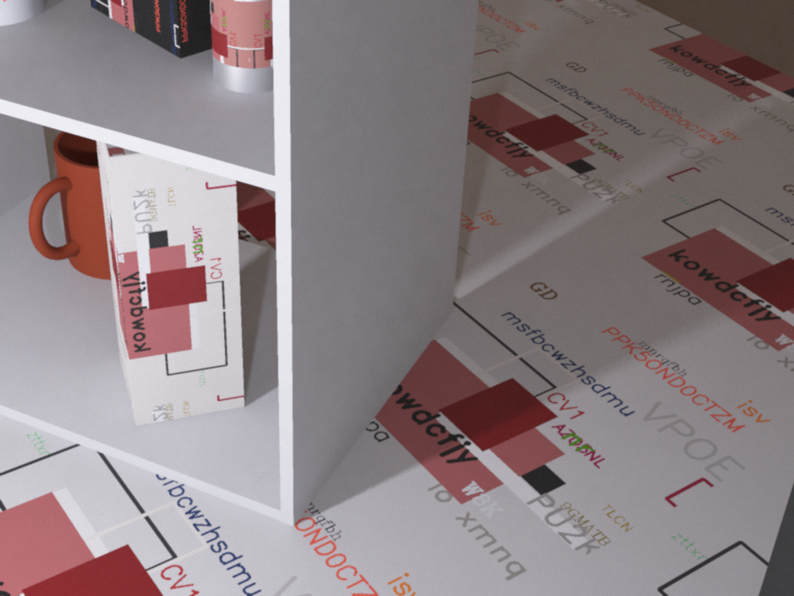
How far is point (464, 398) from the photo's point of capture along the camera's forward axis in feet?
2.845

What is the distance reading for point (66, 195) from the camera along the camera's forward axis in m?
0.920

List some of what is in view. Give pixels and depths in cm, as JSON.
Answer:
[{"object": "box", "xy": [174, 284], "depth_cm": 76.2}]

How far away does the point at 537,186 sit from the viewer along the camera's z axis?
1108 mm

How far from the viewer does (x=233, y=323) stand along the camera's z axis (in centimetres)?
79.4

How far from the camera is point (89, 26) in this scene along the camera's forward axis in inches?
29.95

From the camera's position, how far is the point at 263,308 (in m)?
0.928

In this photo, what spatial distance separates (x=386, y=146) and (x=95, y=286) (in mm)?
318

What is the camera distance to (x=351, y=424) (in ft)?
2.651

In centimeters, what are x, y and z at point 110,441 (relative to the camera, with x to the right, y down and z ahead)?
(-18.4, 9.2, 80.4)

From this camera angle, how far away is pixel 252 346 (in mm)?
890

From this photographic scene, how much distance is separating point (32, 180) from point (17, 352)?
218mm

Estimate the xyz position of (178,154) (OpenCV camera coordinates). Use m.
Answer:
(-0.112, -0.074, 0.645)

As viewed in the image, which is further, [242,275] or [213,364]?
[242,275]

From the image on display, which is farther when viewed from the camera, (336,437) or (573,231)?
(573,231)

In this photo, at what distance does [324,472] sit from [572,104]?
590mm

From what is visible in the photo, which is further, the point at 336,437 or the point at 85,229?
the point at 85,229

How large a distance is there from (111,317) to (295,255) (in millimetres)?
304
